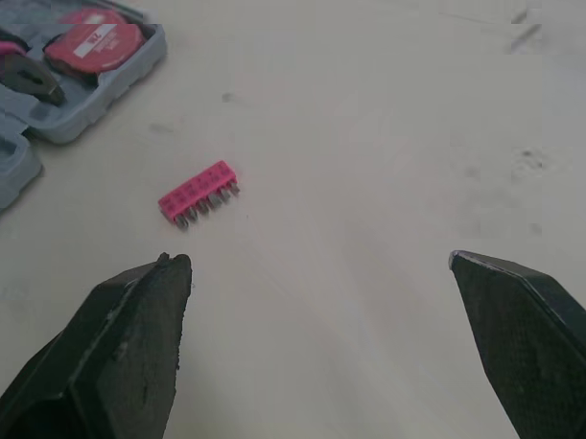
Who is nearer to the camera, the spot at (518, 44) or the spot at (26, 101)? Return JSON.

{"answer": "spot at (26, 101)"}

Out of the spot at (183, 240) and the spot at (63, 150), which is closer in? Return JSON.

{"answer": "spot at (183, 240)"}

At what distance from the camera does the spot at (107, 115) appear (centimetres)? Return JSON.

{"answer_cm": 26.8}

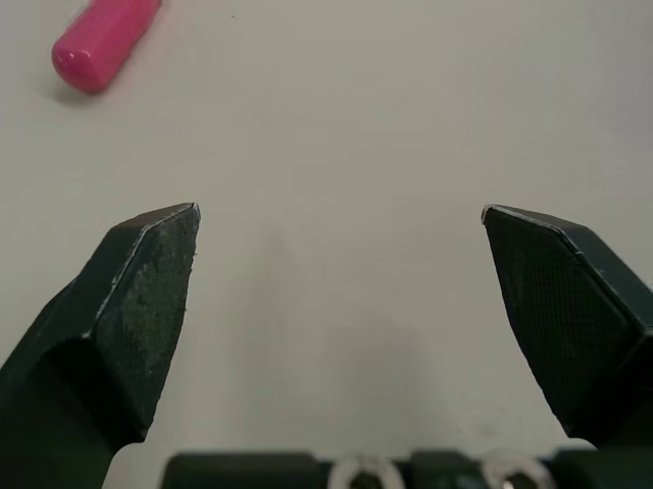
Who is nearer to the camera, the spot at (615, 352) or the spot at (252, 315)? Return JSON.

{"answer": "spot at (615, 352)"}

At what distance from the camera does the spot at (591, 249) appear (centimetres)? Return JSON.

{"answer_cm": 6.6}

